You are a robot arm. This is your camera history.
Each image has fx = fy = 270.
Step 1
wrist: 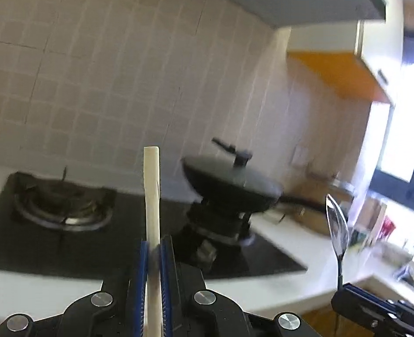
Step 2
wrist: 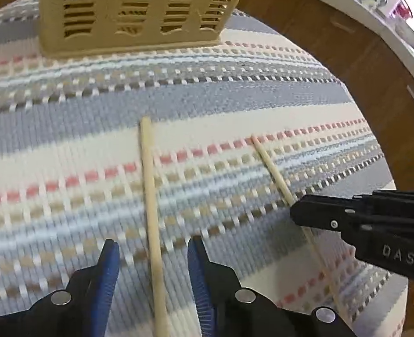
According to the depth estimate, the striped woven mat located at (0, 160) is 13.7 cm from the camera.
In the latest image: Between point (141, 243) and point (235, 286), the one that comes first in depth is point (235, 286).
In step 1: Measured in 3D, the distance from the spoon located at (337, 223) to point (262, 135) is 68.7 cm.
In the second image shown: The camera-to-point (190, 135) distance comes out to 20.5 cm.
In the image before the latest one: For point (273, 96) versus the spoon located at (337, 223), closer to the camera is the spoon located at (337, 223).
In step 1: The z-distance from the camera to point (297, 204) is 57.5 cm.
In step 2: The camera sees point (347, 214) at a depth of 15.6 cm.
